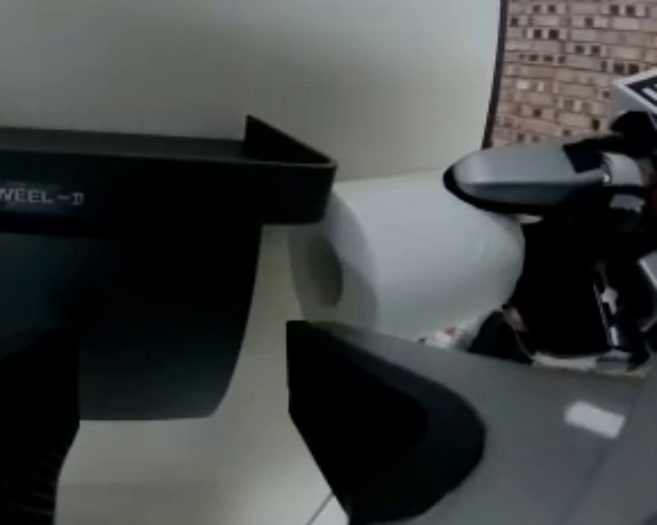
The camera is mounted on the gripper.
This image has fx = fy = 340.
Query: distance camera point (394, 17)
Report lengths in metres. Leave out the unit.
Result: 0.206
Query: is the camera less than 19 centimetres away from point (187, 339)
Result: yes
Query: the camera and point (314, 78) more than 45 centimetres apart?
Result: no
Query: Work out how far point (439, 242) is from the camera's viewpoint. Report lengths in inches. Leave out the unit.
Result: 6.6
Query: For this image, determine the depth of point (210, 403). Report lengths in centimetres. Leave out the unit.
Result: 13.7
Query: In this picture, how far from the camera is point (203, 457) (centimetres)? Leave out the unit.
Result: 30.4
